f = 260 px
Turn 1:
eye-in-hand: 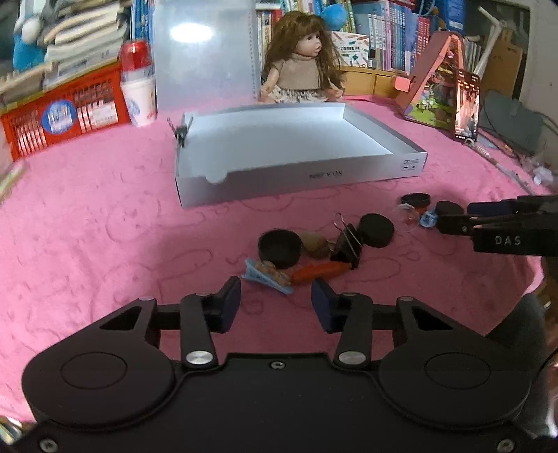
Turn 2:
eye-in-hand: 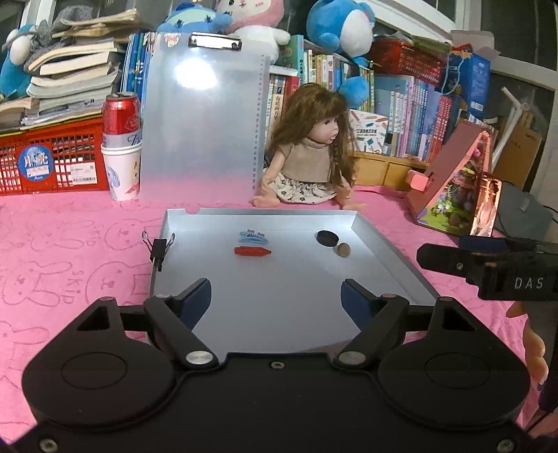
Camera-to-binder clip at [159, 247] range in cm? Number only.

26

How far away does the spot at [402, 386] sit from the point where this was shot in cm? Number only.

4

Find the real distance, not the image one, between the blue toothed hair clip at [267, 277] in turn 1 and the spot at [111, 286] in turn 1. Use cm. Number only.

12

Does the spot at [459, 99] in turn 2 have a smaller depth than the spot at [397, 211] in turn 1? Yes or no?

no

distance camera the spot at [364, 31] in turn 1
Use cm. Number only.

56

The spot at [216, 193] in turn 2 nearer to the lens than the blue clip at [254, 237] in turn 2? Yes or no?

no

